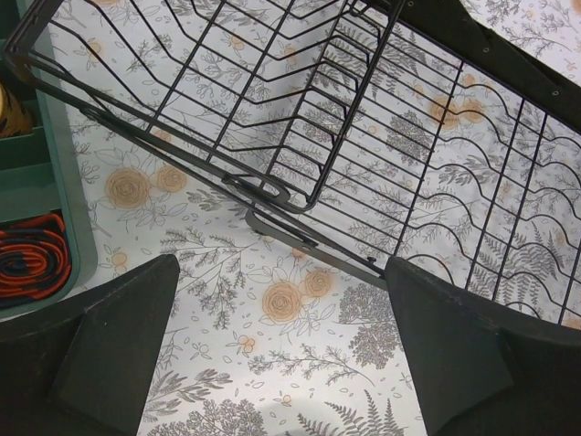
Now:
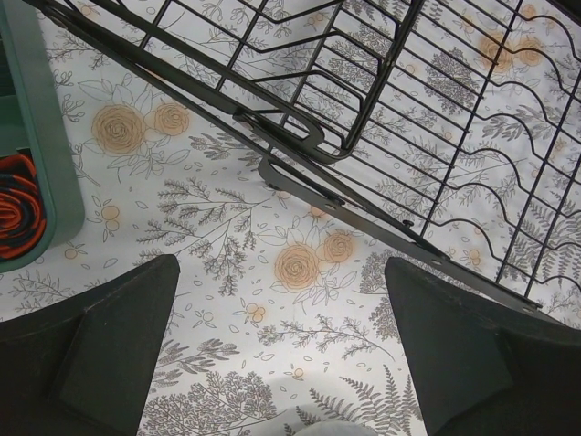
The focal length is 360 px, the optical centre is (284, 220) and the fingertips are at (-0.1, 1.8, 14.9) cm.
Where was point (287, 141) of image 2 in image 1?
[264, 197]
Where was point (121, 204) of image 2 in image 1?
[129, 251]
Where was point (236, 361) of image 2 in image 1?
[229, 389]
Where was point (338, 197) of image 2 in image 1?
[312, 240]
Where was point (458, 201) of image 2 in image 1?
[421, 239]
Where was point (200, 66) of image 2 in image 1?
[193, 146]
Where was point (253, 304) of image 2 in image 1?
[244, 336]
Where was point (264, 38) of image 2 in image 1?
[248, 112]
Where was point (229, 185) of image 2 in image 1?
[221, 232]
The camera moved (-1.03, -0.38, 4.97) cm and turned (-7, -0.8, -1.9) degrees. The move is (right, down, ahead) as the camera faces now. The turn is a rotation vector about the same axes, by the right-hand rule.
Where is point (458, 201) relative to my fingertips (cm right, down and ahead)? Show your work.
Same point in image 1: (421, 239)
Lens distortion: small
Corrected for the turn = (421, 239) rotated by (7, 0.8, 1.9) degrees = (427, 200)
Shift in x = 427 - 458 = -31 px
Pixels from centre = 427 - 284 = 143 px
Depth = (focal length * move right - pixels from centre * move ahead) / shift = (360 * (-1.03) - 143 * 4.97) / (-31) = (-370.8 - 710.71) / (-31) = -1081.51 / (-31) = 34.9 cm
Right of the camera ~ 17.0 cm
Down from the camera ~ -1.9 cm
From the fingertips = (right, down, depth) - fingertips = (17.0, -1.9, 34.9) - (-0.1, 1.8, 14.9) = (17.1, -3.7, 20.0) cm
Between the fingers? no
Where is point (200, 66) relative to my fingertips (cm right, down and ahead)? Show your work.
Same point in image 1: (193, 146)
Lens distortion: too large to triangulate
Depth by eye ~ 29.0 cm
Right of the camera ~ -6.8 cm
Down from the camera ~ -12.6 cm
From the fingertips = (right, down, depth) - fingertips = (-6.8, -12.6, 29.0) - (-0.1, 1.8, 14.9) = (-6.7, -14.4, 14.1) cm
Between the fingers? no
